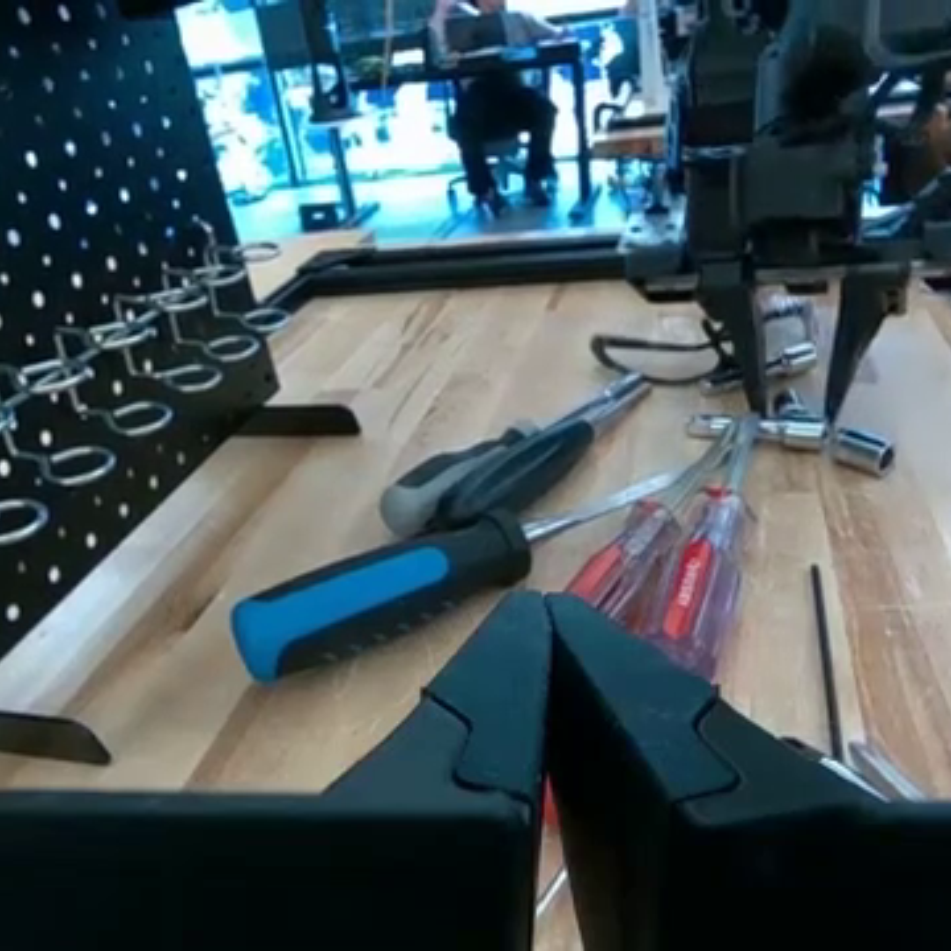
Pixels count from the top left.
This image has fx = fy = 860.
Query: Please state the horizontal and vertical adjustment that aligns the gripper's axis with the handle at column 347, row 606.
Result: 5.6 centimeters to the left, then 10.1 centimeters down.
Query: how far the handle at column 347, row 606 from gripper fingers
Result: 22.8 centimeters.
